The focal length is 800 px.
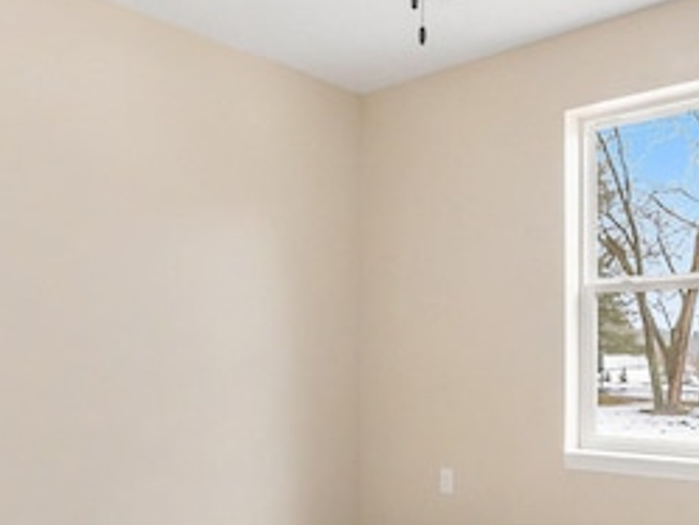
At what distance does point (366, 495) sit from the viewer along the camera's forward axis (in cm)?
426

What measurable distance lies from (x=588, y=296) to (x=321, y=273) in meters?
1.43

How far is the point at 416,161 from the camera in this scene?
421 centimetres

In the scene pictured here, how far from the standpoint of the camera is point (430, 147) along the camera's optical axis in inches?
163

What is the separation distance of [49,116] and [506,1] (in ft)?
6.00

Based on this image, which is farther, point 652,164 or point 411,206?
point 411,206

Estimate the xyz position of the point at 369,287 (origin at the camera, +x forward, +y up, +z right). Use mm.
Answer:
(4393, -149, 130)

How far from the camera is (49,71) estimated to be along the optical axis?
3.43 metres

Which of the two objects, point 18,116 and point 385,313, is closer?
point 18,116

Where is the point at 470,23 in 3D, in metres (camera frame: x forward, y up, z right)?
(3.53, 1.01, 0.54)

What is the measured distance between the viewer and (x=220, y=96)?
3.95 metres

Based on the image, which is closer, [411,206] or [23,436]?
[23,436]

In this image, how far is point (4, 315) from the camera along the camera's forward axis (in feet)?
10.5

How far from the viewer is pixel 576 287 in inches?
138

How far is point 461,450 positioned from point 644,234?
53.4 inches

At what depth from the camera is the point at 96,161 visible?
3519 mm

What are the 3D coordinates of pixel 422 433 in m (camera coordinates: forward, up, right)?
(4.01, -0.88, 0.38)

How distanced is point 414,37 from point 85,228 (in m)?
1.62

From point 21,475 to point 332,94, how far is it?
238 cm

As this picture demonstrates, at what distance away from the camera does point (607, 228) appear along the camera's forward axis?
11.5ft

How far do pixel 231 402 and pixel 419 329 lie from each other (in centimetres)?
99
